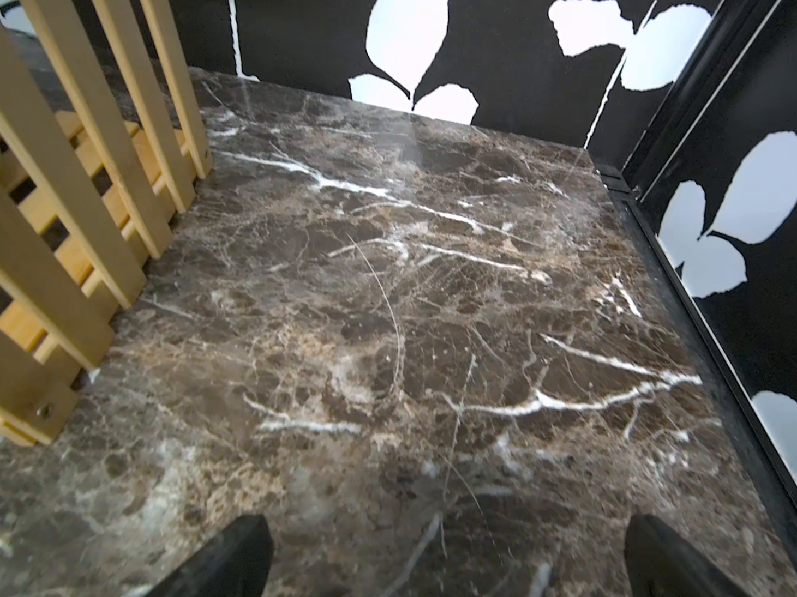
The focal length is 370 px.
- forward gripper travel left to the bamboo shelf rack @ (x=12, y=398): 5 centimeters.
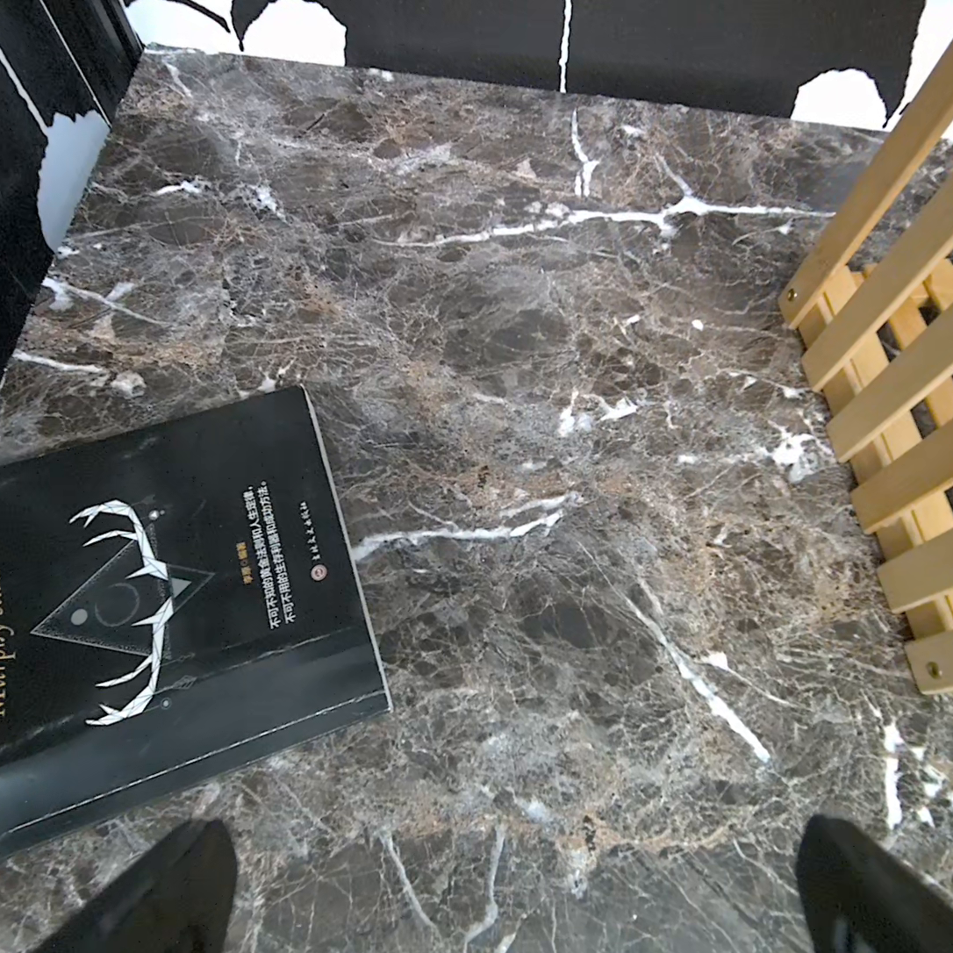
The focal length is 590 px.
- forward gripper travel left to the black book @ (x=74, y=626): 13 centimeters.
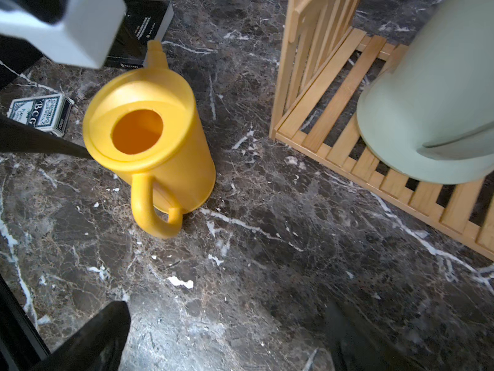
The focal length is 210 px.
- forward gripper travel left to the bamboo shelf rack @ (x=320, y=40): 20 centimeters.
